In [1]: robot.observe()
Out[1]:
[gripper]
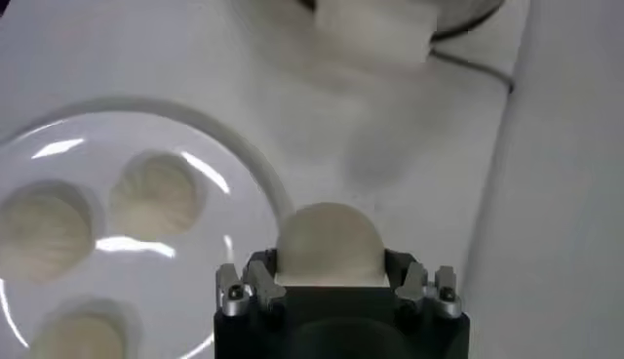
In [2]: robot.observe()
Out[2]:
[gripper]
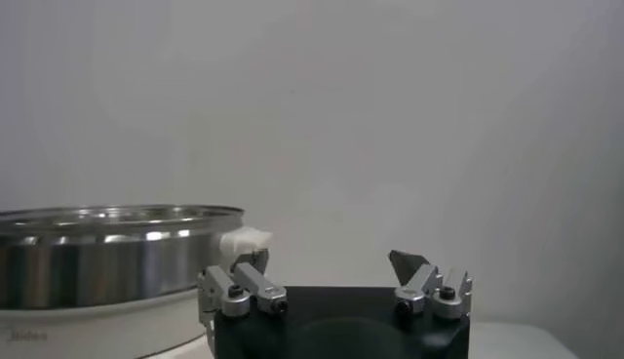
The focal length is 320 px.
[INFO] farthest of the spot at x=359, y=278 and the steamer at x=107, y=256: The spot at x=359, y=278
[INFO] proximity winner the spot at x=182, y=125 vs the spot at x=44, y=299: The spot at x=44, y=299
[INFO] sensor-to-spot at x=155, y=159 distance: 64 cm
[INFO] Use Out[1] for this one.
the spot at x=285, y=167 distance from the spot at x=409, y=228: 17 cm
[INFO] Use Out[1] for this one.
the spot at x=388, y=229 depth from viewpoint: 40 cm
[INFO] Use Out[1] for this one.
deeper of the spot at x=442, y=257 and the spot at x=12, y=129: The spot at x=442, y=257
